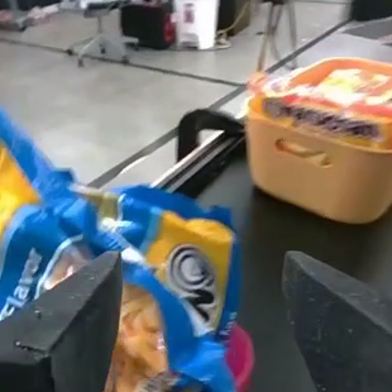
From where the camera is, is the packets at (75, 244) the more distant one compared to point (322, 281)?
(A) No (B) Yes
B

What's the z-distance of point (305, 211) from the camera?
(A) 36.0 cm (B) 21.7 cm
A

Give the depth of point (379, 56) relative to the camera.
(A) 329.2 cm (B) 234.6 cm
A

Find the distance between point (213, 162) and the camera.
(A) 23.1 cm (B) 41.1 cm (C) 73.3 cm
B

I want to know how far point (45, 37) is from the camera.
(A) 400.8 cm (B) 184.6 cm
A

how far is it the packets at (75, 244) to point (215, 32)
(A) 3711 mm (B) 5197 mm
A

